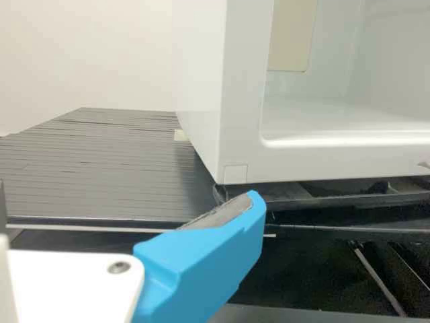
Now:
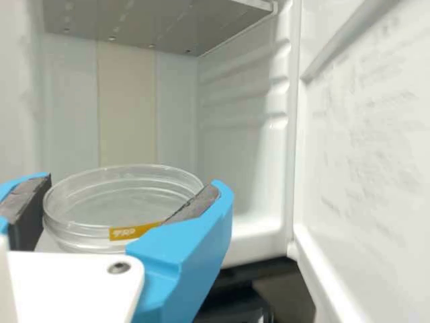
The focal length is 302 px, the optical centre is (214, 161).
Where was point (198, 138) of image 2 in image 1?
[365, 26]
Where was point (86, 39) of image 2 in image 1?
out of view
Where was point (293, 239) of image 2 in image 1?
out of view
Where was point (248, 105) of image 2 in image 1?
out of view
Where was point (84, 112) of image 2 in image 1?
out of view
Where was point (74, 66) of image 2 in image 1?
out of view
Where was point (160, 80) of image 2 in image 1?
out of view
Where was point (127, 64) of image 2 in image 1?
out of view
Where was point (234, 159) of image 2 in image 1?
[427, 49]
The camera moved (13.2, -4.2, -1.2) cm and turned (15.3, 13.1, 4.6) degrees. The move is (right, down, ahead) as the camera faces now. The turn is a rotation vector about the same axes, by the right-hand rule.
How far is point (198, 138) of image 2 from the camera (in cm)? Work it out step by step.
In image 1: (365, 26)
Lens distortion: small
With the camera's turn undone = (365, 26) rotated by (-15.3, -13.1, -4.6) degrees = (272, 114)
Parallax in x = 272 - 198 = 74 px
Pixels from centre = 272 - 214 = 58 px
Depth = (focal length × move right - pixels from centre × move ahead) / parallax = (302 × 13.2 - 58 × (-1.2)) / 74 = (3986.4 - (-69.6)) / 74 = 4056 / 74 = 54.8 cm
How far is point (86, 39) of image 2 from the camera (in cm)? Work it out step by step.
In image 1: out of view, so can't triangulate
Depth ≈ 47.6 cm
